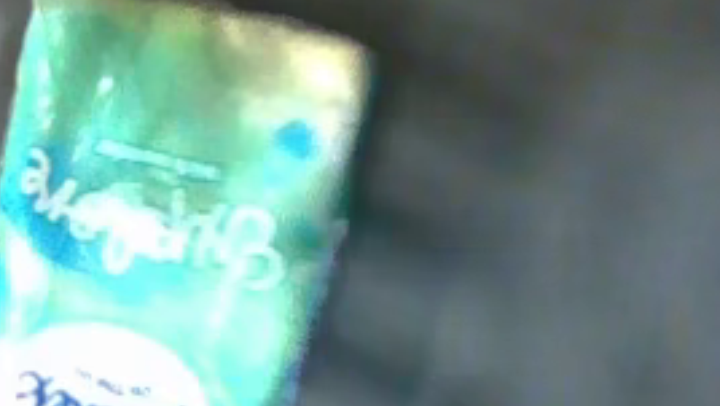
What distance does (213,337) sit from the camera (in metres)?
0.13

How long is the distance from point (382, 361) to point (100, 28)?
76mm

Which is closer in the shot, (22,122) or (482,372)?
(22,122)

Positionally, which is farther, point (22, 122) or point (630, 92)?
point (630, 92)

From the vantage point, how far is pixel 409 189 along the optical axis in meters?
0.15

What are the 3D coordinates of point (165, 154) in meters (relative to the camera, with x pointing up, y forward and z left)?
(0.007, 0.124, 0.028)

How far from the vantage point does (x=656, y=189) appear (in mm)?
151

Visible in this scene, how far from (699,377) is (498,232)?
0.04m

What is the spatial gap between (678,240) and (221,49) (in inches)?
3.26

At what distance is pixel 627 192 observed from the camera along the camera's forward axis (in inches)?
5.95

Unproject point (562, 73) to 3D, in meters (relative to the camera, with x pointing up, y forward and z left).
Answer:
(0.022, 0.149, -0.033)

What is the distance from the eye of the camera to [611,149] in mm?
150

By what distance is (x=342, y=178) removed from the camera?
128mm

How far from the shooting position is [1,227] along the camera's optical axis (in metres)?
0.13

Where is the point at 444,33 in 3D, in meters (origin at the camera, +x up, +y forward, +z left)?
(0.029, 0.150, -0.014)

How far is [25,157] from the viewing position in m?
0.12

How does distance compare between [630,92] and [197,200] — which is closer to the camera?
[197,200]

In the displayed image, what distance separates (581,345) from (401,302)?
1.23 inches

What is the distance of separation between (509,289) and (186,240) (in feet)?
0.19

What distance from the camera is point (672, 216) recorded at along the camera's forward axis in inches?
5.95

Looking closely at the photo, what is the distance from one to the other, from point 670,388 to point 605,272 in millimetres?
23
